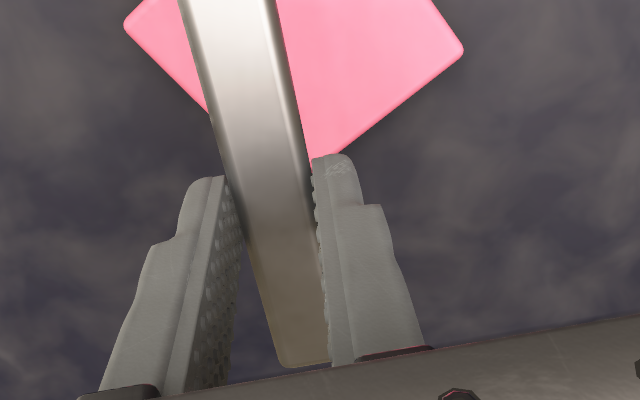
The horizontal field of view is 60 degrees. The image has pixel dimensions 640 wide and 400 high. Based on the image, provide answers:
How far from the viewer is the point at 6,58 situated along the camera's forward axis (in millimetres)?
234

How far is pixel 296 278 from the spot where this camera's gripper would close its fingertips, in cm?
2.4

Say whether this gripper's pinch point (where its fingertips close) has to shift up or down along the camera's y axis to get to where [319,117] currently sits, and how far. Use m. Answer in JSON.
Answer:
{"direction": "up", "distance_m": 0.035}

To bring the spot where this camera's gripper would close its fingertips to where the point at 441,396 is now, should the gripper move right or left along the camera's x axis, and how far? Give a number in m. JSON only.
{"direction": "right", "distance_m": 0.025}

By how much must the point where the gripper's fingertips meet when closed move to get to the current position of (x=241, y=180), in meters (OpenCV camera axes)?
(-0.008, -0.004, -0.010)

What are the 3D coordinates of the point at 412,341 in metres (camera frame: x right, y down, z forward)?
(0.014, 0.021, 0.084)

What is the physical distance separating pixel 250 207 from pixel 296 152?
19 mm

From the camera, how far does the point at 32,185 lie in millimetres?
264

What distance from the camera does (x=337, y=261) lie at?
105 mm

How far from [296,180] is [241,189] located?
14mm

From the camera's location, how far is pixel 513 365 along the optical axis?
0.061m

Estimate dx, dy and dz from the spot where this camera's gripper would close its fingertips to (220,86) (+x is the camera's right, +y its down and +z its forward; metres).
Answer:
(-0.011, -0.026, -0.021)

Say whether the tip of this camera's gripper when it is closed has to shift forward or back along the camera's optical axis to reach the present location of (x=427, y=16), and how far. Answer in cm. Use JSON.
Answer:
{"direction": "forward", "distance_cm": 7.0}

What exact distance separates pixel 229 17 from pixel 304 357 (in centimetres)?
10.0

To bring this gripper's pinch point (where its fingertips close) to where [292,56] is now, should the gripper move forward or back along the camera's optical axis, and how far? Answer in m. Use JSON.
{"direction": "forward", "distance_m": 0.074}

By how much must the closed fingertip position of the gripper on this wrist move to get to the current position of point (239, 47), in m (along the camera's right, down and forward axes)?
(-0.006, -0.034, -0.024)

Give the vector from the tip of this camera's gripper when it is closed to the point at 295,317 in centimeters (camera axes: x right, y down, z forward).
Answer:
(0.5, 3.5, 1.0)

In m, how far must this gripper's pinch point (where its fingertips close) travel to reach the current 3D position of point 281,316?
0.036

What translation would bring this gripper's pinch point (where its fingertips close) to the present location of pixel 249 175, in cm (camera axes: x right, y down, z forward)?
(-0.6, -0.6, -1.0)

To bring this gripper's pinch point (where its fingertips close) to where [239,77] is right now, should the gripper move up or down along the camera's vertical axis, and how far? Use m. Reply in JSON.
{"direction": "up", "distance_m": 0.028}
